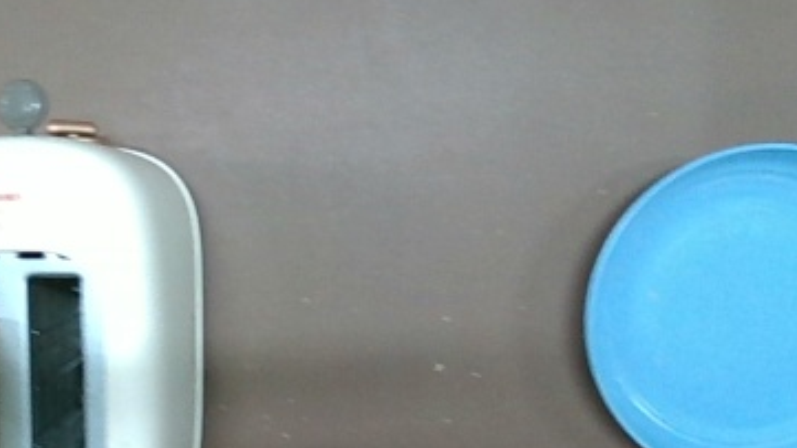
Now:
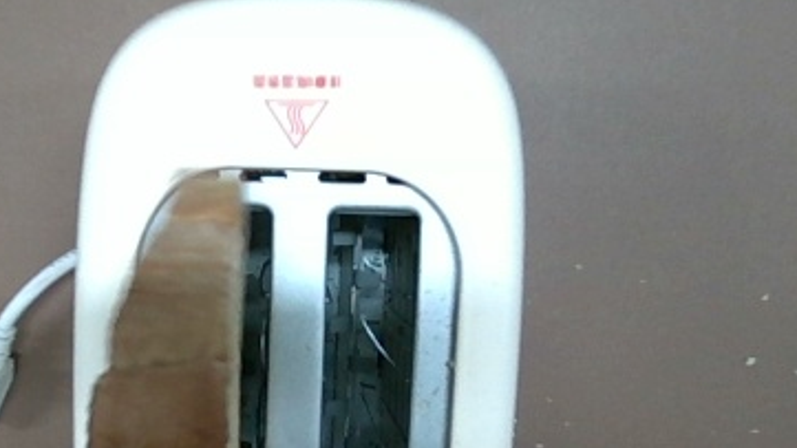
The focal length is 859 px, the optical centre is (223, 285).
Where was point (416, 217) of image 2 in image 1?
[79, 278]
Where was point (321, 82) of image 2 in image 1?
[9, 197]
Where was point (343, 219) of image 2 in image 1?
[39, 280]
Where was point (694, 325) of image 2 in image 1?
[394, 341]
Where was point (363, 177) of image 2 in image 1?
[43, 255]
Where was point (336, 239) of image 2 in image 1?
[37, 292]
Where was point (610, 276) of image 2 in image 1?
[329, 306]
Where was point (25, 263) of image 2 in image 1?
out of view
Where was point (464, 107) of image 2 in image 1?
[103, 209]
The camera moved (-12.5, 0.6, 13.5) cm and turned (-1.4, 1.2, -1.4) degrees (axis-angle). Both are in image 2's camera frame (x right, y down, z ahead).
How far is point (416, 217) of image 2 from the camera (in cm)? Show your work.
Same point in image 1: (79, 278)
Lens distortion: small
With the camera's turn undone = (79, 278) rotated by (1.4, -1.2, 1.4) degrees = (61, 253)
Parallax in x = 61 − 416 = -355 px
Pixels from centre = 61 − 223 = -162 px
Depth = (focal length × move right − pixels from centre × move ahead) ÷ parallax = (859 × (-12.5) − (-162) × 13.5) ÷ (-355) = (-10737.5 − (-2187)) ÷ (-355) = -8550.5 ÷ (-355) = 24.1 cm
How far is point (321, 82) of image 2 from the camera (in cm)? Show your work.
Same point in image 1: (9, 197)
Lens distortion: small
With the camera's turn undone = (9, 197) rotated by (1.4, -1.2, 1.4) degrees = (-8, 170)
Parallax in x = -8 − 321 = -329 px
Pixels from centre = -8 − 223 = -231 px
Depth = (focal length × move right − pixels from centre × move ahead) ÷ parallax = (859 × (-12.5) − (-231) × 13.5) ÷ (-329) = (-10737.5 − (-3118.5)) ÷ (-329) = -7619 ÷ (-329) = 23.2 cm
